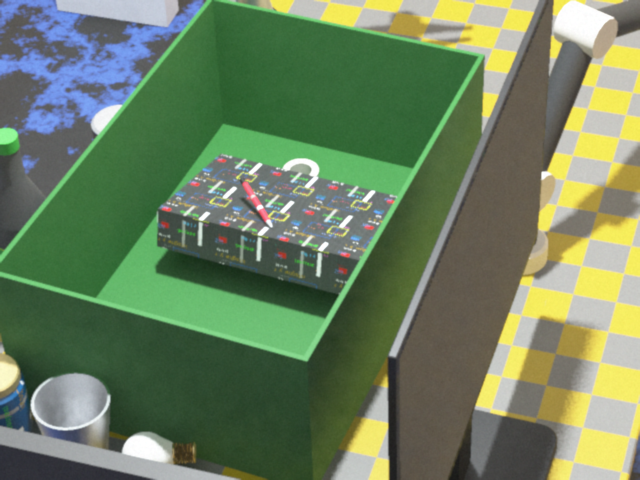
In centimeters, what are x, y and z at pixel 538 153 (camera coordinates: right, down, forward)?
(25.4, -10.0, 200.3)

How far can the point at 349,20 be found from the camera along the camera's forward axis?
8.933 feet

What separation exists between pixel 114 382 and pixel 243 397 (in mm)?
173

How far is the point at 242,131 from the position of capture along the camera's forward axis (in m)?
2.515

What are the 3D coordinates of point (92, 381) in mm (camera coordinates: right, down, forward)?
(-267, 166, 2026)

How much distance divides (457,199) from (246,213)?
2.191 ft

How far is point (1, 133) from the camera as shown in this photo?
2.045m

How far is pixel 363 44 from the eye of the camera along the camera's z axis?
233.1 centimetres

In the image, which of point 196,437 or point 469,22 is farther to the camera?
point 469,22

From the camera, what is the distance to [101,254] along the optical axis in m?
2.246

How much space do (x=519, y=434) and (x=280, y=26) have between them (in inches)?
26.69

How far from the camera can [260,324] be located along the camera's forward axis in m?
2.215

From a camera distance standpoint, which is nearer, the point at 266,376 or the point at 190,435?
the point at 266,376

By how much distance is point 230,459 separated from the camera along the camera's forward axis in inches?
79.90

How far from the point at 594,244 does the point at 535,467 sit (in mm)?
413

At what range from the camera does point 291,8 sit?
2.753 metres

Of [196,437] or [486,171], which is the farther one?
[196,437]
